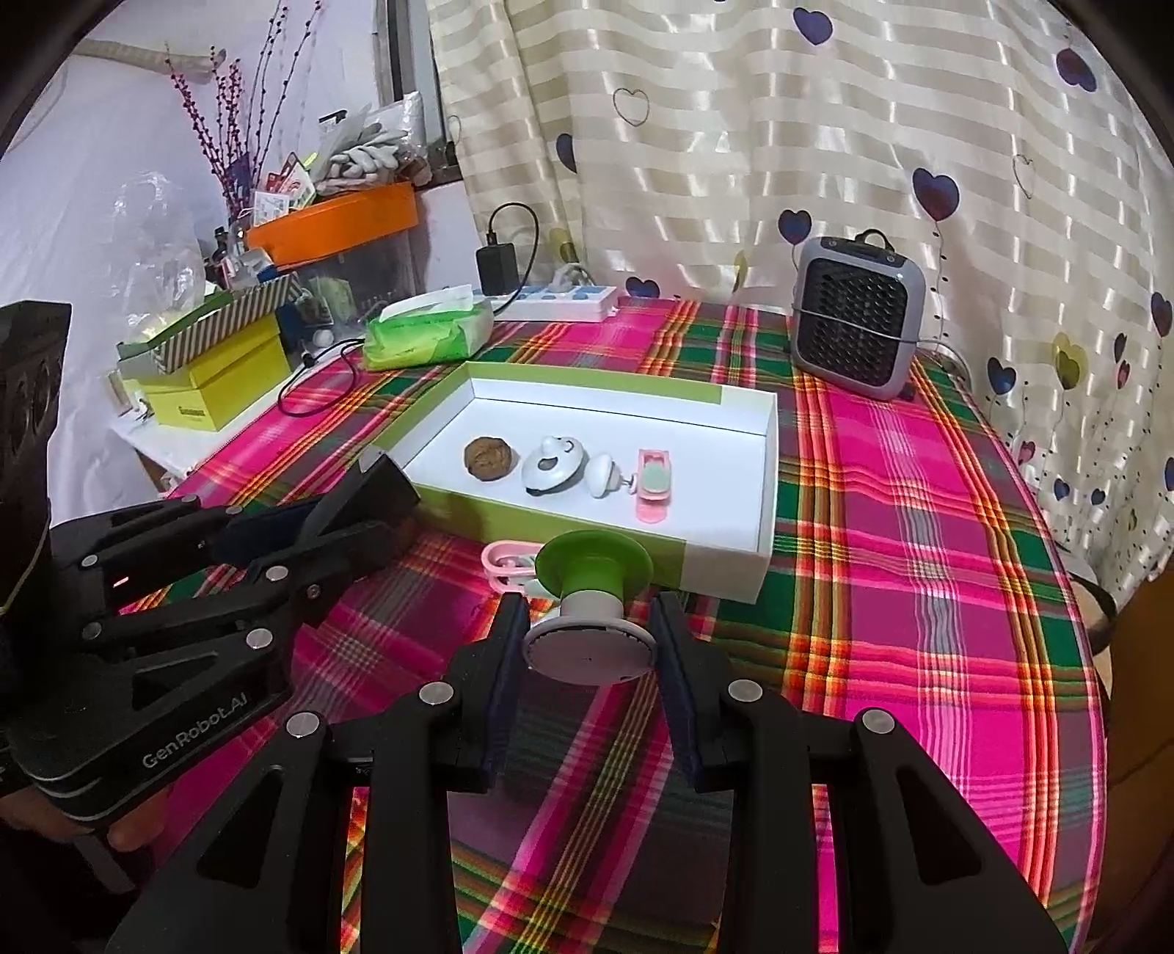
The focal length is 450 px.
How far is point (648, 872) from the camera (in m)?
0.115
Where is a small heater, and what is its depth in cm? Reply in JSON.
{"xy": [858, 293], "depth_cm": 29.6}
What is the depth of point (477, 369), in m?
0.352
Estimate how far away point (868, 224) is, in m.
0.380
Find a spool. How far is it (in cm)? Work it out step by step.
Pixel: (596, 571)
Edge pixels: (589, 530), (589, 685)
Size in the image = 685 - 530 = 155 px
Actual size ≈ 4.2 cm
Depth = focal length × actual size / size in the image = 450 × 4.2 / 155 = 12.2 cm
